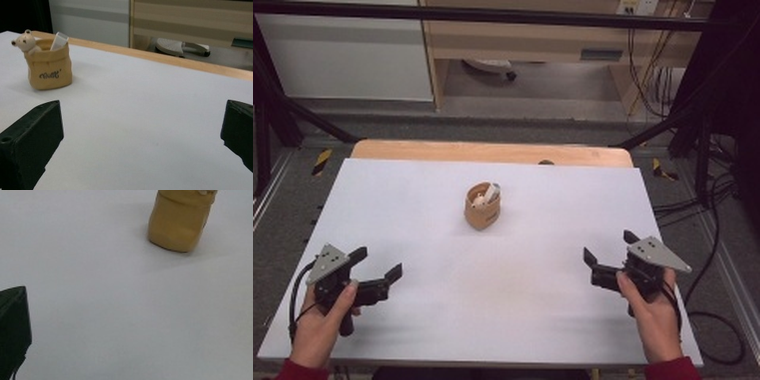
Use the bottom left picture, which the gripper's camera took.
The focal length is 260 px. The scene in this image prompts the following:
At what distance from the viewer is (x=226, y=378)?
196 mm

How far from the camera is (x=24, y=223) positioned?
302mm

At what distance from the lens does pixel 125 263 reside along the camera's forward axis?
28.2cm

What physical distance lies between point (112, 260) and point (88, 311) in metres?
0.079

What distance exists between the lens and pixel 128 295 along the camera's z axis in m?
0.244

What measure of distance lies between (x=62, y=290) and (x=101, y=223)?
0.135 m

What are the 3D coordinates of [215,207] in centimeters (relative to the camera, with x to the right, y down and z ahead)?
(15.5, -13.6, 45.1)

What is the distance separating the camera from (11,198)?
0.341 metres

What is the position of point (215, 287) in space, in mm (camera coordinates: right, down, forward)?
(95, 3, 277)

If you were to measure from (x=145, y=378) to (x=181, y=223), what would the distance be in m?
0.180

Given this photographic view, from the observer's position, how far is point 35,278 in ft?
0.781

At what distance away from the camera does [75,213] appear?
1.130 feet

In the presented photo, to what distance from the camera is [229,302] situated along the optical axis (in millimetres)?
264

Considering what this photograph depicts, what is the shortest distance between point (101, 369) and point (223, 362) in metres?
0.098

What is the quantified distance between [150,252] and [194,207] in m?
0.070

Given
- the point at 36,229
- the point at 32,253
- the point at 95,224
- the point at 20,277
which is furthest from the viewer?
the point at 95,224

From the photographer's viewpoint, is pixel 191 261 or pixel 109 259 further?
pixel 191 261

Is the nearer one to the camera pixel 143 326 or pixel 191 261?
pixel 143 326

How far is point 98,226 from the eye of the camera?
329mm

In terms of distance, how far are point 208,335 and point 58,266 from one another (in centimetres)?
15.5

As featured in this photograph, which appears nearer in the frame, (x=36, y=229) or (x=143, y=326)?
(x=143, y=326)

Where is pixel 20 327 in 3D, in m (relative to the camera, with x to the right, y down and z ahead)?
(-0.034, 0.013, 0.081)

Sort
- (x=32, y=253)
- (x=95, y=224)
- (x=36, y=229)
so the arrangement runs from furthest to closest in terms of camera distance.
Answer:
(x=95, y=224)
(x=36, y=229)
(x=32, y=253)
